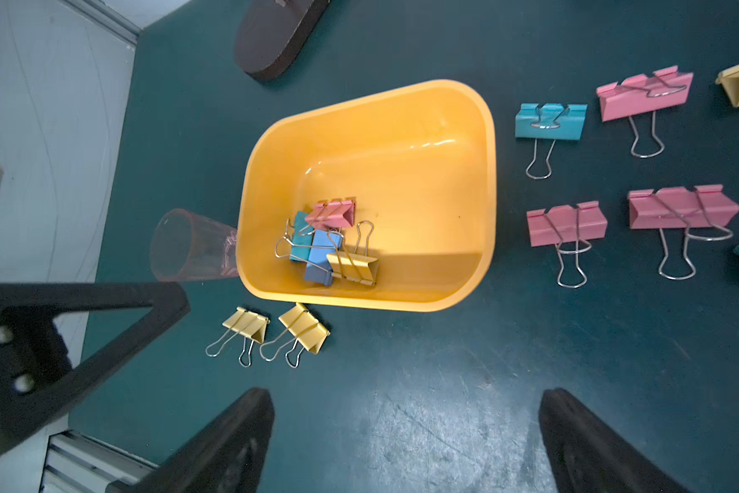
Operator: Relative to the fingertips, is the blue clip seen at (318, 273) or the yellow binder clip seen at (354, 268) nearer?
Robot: yellow binder clip
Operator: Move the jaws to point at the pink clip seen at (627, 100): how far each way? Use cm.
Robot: right by 17.2; up by 8.5
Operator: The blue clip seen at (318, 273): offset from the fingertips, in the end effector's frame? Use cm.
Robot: left by 8.7; down by 6.8; forward by 18.9
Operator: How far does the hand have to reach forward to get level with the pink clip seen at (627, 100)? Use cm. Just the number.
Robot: 17.7
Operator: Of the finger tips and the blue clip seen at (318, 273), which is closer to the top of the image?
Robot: the blue clip seen at (318, 273)
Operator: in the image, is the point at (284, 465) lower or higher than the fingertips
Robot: lower
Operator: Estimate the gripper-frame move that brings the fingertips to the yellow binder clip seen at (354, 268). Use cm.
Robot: left by 4.6; down by 5.3; forward by 17.5
